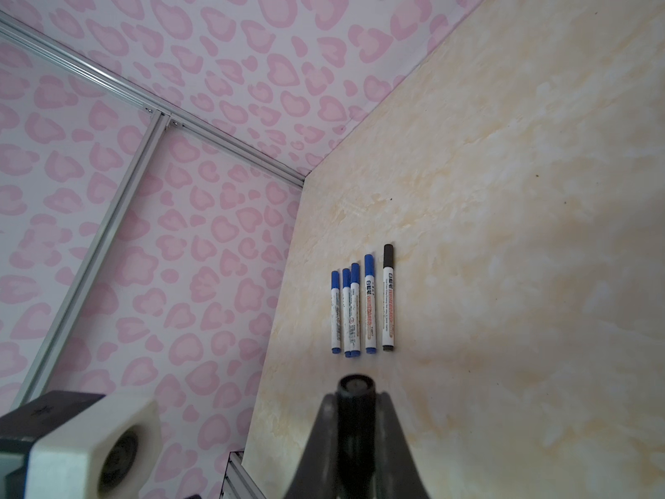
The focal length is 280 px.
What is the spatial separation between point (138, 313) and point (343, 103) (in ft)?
2.132

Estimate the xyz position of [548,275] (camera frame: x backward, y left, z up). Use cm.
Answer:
(-21.6, -17.8, -2.0)

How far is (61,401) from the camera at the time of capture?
0.116m

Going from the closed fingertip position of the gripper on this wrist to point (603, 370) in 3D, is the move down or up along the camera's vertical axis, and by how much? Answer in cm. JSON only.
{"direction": "down", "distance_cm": 2.4}

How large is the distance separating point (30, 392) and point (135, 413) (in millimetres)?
655

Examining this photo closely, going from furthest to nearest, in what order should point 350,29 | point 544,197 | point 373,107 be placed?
1. point 373,107
2. point 350,29
3. point 544,197

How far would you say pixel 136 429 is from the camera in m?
0.115

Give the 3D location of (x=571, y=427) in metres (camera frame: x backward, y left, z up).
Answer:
(-0.177, -0.163, -0.113)

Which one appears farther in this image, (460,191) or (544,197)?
(460,191)

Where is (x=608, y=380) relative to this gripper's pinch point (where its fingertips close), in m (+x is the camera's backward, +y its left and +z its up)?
(-0.074, -0.174, -0.029)

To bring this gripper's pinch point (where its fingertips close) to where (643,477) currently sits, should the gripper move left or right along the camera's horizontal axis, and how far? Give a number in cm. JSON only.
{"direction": "right", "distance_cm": 17.0}

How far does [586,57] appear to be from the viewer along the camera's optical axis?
0.241 metres

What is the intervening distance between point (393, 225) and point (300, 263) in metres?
0.327

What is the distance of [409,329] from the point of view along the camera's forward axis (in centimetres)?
32.8

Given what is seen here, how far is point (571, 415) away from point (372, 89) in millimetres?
612

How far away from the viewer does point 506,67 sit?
1.048 feet

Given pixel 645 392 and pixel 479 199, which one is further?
pixel 479 199

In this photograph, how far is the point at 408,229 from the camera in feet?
1.257

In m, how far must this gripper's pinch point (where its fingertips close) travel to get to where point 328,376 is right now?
0.375

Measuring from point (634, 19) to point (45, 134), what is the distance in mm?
974

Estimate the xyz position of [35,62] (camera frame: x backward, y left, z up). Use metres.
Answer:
(-0.669, 0.647, 0.384)

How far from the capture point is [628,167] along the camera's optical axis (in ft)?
0.627

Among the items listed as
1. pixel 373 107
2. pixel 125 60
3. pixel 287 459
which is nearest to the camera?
pixel 287 459

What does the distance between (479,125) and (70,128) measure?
2.781ft

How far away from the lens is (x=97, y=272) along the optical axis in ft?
2.043

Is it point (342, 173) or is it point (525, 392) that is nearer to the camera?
point (525, 392)

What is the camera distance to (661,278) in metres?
0.160
